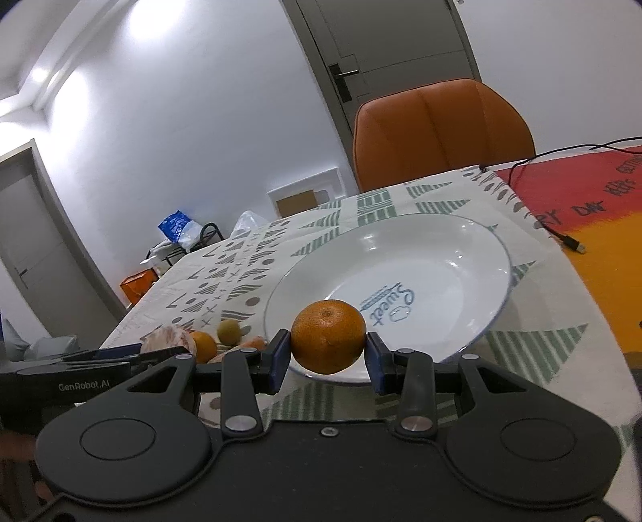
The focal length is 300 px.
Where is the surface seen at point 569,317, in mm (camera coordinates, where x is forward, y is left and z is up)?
(160, -171, -37)

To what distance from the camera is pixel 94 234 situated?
2170 millimetres

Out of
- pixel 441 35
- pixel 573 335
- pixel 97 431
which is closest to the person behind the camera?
pixel 97 431

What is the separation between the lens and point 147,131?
1.650m

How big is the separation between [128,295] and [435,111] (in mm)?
2782

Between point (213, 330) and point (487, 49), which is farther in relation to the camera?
point (487, 49)

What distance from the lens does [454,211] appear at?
0.354m

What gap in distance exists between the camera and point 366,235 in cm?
31.9

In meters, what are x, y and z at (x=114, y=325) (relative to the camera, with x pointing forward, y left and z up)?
(2.354, 2.119, -0.589)

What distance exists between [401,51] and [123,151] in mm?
2007

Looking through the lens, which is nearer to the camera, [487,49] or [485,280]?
[485,280]

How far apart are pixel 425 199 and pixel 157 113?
1972mm

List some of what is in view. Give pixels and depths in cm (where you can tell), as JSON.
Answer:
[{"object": "yellow-green fruit", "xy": [229, 329], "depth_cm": 29.3}, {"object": "pomelo", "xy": [169, 339], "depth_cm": 21.7}, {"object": "orange", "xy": [328, 336], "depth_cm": 12.4}, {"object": "cable plug", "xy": [574, 245]}]

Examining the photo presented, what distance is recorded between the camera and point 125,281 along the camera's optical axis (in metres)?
2.283

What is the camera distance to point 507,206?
0.293 m

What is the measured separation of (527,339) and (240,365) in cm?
18.7

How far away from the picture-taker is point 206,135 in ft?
5.423

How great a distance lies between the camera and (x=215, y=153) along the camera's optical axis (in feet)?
5.622
